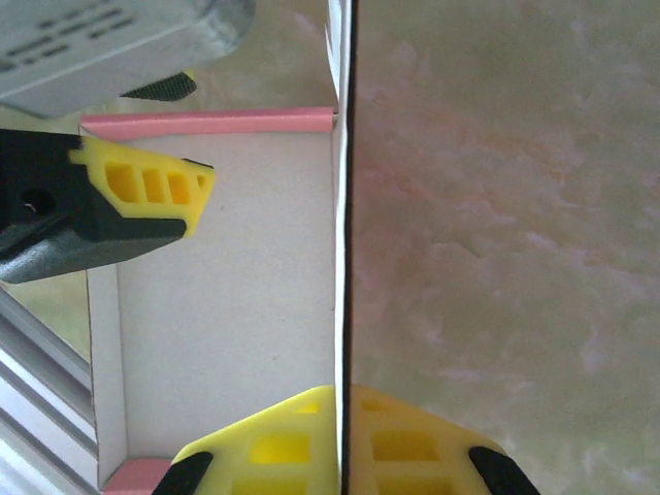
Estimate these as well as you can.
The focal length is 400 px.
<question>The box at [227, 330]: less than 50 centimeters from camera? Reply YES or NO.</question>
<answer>YES.</answer>
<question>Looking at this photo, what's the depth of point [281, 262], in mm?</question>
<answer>Looks like 235 millimeters.</answer>
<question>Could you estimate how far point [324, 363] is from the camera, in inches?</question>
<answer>It's about 9.4 inches away.</answer>
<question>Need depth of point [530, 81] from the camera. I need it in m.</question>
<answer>0.211 meters or so.</answer>
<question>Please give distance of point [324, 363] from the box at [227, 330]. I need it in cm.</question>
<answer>Around 6.1 centimeters.</answer>
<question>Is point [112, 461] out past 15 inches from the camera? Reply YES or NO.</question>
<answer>NO.</answer>
